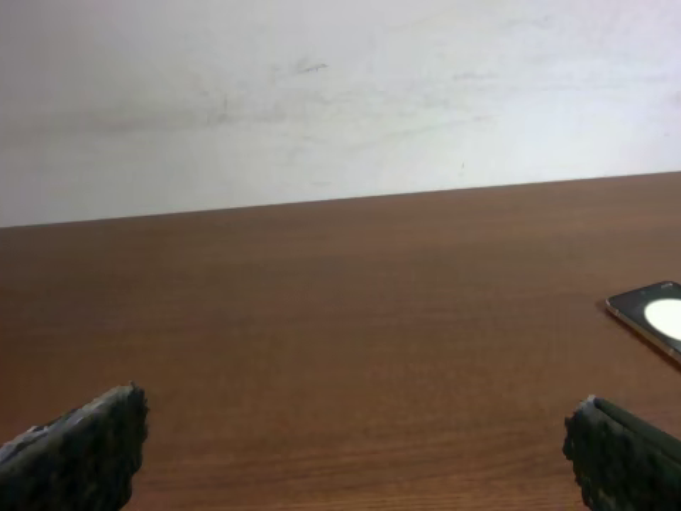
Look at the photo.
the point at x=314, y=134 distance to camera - 58.0 cm
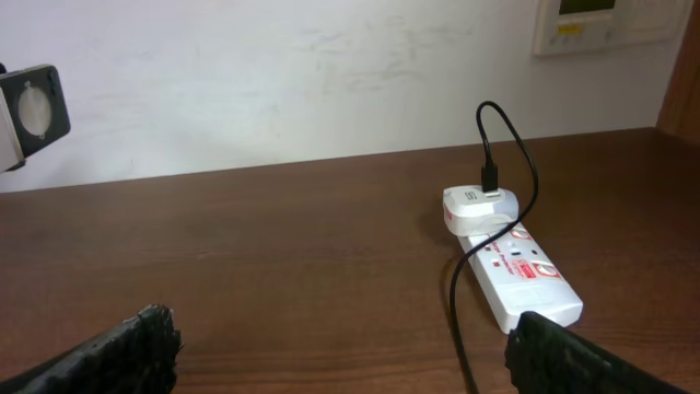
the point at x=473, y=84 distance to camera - 57.2 cm
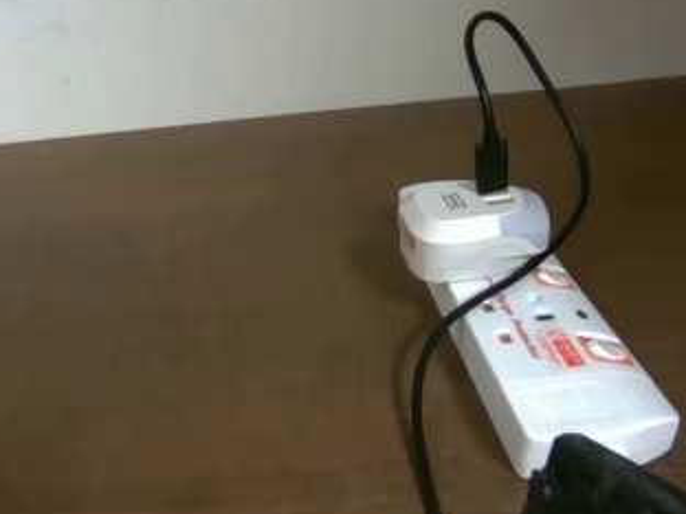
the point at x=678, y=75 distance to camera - 67.5 cm
